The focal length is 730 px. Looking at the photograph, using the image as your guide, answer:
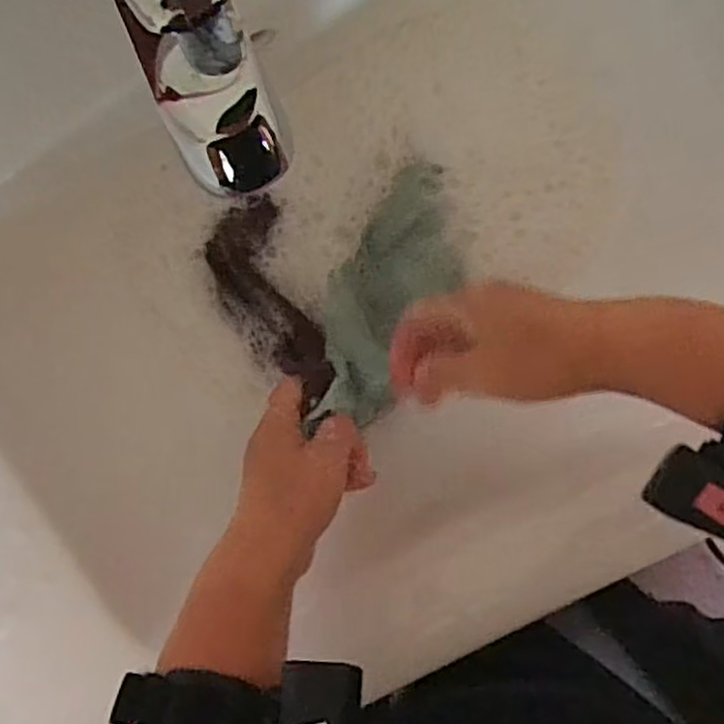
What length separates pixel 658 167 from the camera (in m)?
0.441

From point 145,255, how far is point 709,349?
339 mm

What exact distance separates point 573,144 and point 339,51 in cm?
15.7

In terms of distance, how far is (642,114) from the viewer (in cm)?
43.9

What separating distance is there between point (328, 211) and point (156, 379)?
0.156 m

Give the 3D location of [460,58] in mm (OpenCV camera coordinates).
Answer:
(61, -189, 454)

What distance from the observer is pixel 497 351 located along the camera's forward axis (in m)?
0.340

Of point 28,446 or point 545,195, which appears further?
point 545,195

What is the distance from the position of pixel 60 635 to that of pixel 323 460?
7.75 inches

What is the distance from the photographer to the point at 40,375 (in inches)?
17.00

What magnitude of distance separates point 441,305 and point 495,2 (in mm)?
211

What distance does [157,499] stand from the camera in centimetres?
45.9

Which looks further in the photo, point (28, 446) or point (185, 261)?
point (185, 261)

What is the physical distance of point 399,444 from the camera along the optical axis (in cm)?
44.1

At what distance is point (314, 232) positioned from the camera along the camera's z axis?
0.476 metres

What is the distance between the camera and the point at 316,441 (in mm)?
385

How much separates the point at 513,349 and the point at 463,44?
0.226m

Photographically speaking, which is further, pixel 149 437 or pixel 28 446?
pixel 149 437

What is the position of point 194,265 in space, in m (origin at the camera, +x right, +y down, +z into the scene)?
(-0.110, -0.063, 0.478)

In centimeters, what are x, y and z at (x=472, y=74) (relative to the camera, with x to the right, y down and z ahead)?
(6.9, -18.0, 45.6)

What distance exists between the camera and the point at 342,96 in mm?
448
